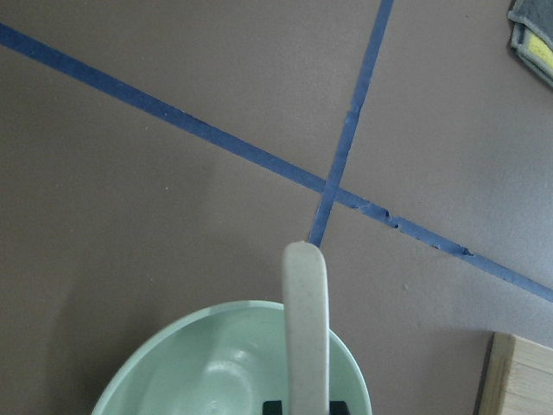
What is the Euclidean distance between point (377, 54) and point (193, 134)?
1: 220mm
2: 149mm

2: 149mm

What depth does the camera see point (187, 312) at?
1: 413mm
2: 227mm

2: 227mm

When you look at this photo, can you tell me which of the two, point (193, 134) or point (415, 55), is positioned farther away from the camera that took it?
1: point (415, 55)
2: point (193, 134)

1: point (415, 55)

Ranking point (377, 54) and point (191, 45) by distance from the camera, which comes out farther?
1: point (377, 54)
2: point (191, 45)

1: point (377, 54)

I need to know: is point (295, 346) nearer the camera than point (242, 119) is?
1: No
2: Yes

2: Yes

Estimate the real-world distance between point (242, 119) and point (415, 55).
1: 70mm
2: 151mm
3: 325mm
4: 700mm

2: 151mm

